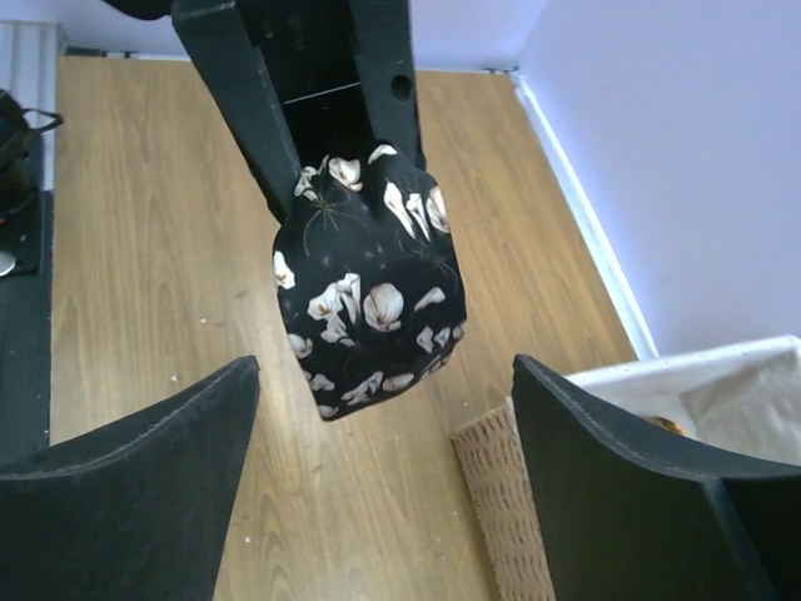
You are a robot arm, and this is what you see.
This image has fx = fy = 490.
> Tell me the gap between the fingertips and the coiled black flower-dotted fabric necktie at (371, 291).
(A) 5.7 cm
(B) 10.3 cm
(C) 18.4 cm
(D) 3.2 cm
(D) 3.2 cm
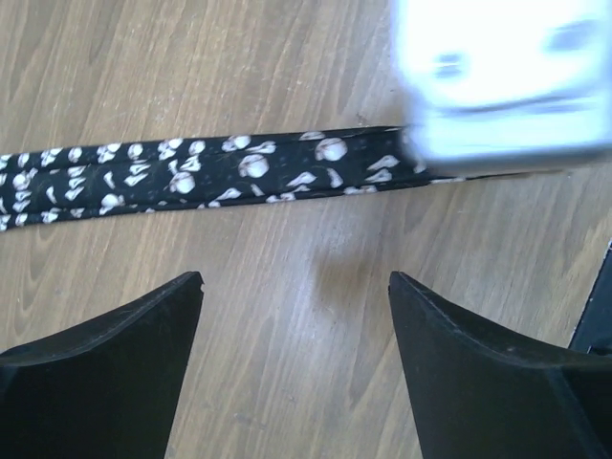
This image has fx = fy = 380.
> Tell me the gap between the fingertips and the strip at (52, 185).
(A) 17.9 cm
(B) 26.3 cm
(B) 26.3 cm
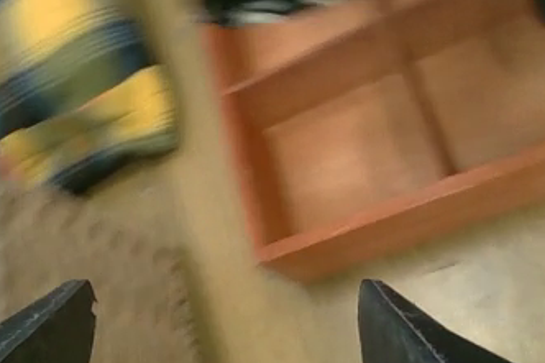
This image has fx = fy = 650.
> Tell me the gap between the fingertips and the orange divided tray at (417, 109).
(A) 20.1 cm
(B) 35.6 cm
(A) 20.1 cm
